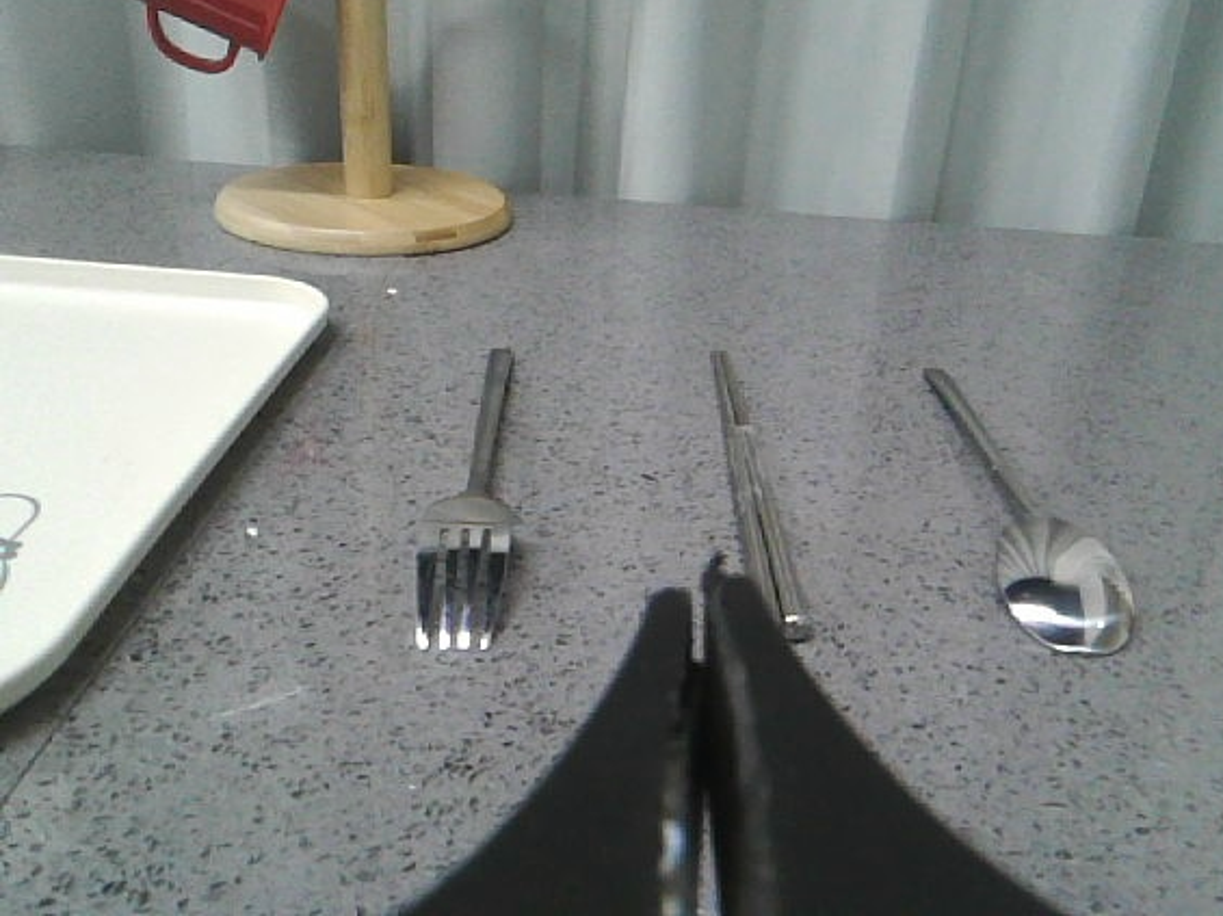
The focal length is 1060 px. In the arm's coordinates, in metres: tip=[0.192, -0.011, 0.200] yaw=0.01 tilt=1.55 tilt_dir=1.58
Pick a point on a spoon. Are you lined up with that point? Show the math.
Spoon: at (1066, 590)
Going straight down, the gripper lands: below the image
Offset right in the image ≈ 0.105 m
Offset up in the image ≈ 0.157 m
Image right, in the arm's axes = (cos(yaw), sin(yaw)) = (cos(0.01), sin(0.01)) = (1.000, 0.010)
Image up, in the arm's axes = (-sin(yaw), cos(yaw)) = (-0.010, 1.000)
Move = offset right × image right + offset up × image up = 0.105 × (1.000, 0.010) + 0.157 × (-0.010, 1.000) = (0.103, 0.158) m
Target = tip + move = (0.192, -0.011) + (0.103, 0.158) = (0.295, 0.147) m
Distance to move = √(0.103² + 0.158²) = 0.189 m
Lined up (within 0.02 m)? 0.189 ≥ 0.02, so no
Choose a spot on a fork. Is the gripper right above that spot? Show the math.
Fork: at (464, 527)
Going straight down, the gripper lands: below the image
Offset right in the image ≈ -0.060 m
Offset up in the image ≈ 0.154 m
Image right, in the arm's axes = (cos(yaw), sin(yaw)) = (cos(0.01), sin(0.01)) = (1.000, 0.010)
Image up, in the arm's axes = (-sin(yaw), cos(yaw)) = (-0.010, 1.000)
Move = offset right × image right + offset up × image up = -0.060 × (1.000, 0.010) + 0.154 × (-0.010, 1.000) = (-0.062, 0.153) m
Target = tip + move = (0.192, -0.011) + (-0.062, 0.153) = (0.130, 0.142) m
Distance to move = √((-0.062)² + 0.153²) = 0.165 m
Lined up (within 0.02 m)? 0.165 ≥ 0.02, so no
